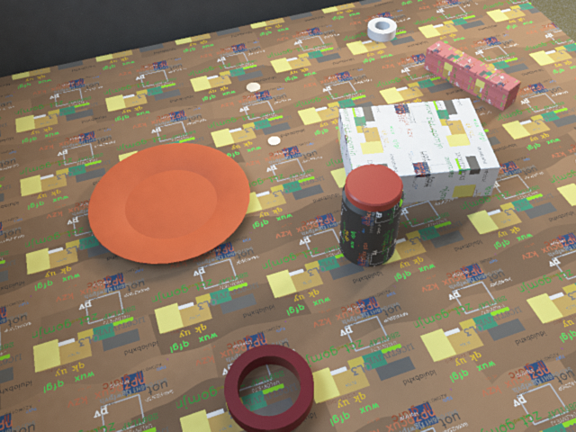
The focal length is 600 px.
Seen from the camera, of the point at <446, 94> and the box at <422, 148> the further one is the point at <446, 94>.
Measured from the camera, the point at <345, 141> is 94.6 centimetres away.
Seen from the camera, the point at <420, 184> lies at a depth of 89.8 centimetres.
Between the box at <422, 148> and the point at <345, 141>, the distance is 12.0 centimetres.
